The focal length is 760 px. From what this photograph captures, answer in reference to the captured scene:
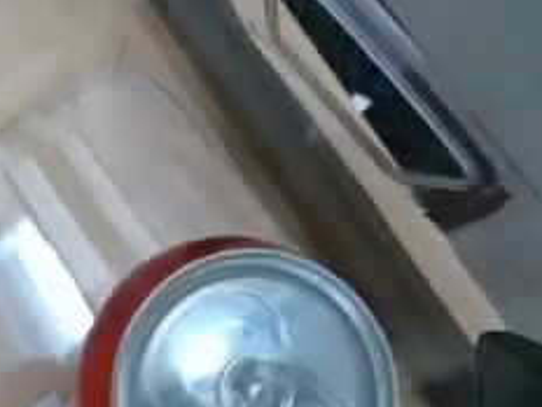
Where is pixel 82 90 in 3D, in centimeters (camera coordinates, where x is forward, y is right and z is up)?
(27.5, -7.0, 4.2)

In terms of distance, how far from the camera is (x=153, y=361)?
13.6 cm

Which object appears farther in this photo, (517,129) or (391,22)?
(517,129)

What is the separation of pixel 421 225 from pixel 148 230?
94 mm

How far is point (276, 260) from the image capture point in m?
0.146

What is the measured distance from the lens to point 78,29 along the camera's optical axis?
0.280 m

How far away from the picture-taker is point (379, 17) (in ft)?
0.635

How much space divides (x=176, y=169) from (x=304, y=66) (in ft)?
0.190

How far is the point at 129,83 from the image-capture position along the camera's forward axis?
281 millimetres

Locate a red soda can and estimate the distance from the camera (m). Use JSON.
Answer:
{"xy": [237, 398], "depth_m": 0.137}

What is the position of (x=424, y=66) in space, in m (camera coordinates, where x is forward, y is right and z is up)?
(0.196, 0.036, 0.033)

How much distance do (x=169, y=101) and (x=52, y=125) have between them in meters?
0.044

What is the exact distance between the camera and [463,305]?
10.65 inches

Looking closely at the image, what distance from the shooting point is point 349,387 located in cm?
14.4

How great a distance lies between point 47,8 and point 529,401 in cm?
23.6

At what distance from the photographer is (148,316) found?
0.451 feet
